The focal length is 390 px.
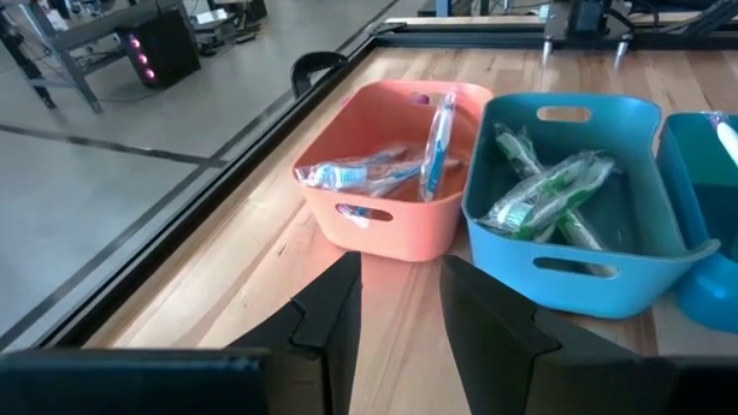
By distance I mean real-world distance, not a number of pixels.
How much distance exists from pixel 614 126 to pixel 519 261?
206 mm

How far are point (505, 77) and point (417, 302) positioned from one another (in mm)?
439

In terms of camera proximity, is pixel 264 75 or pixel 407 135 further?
pixel 264 75

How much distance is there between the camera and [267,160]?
1.645 feet

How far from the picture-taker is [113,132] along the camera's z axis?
9.575 ft

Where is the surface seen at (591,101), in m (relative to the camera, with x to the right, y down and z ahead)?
(0.207, -0.099, 0.362)

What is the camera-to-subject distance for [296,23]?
15.202 feet

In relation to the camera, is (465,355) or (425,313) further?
(425,313)

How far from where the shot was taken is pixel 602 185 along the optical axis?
0.374 metres

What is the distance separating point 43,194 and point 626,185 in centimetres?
301.6

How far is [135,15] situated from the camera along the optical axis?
3362 mm

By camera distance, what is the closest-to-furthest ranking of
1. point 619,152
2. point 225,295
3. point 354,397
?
1. point 354,397
2. point 225,295
3. point 619,152

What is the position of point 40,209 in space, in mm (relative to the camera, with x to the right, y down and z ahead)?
(-1915, 14, 2229)

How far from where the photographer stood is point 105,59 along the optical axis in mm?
3510

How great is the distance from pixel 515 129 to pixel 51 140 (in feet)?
12.059

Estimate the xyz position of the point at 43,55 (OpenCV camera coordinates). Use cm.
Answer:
(-287.8, -134.3, 339.7)

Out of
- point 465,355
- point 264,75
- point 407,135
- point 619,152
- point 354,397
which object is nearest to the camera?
point 465,355

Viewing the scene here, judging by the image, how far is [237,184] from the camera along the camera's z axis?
0.466 metres

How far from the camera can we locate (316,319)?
0.223 ft

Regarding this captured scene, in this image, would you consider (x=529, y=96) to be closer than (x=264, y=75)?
Yes

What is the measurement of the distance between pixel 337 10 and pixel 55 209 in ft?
12.735

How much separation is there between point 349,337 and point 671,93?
60.6cm

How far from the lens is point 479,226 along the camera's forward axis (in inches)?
10.01
